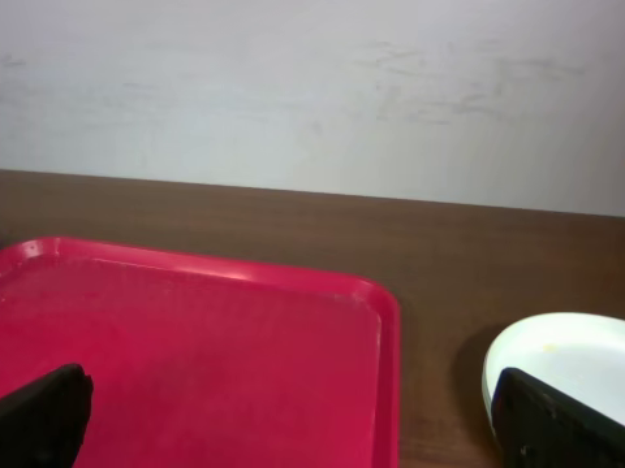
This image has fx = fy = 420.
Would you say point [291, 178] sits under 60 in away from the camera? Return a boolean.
True

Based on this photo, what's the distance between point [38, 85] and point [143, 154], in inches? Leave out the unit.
7.3

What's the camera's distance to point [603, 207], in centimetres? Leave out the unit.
59.2

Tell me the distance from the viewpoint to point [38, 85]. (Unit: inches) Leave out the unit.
24.2

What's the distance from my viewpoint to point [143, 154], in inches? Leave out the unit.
25.4

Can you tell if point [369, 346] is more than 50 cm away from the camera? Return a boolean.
False

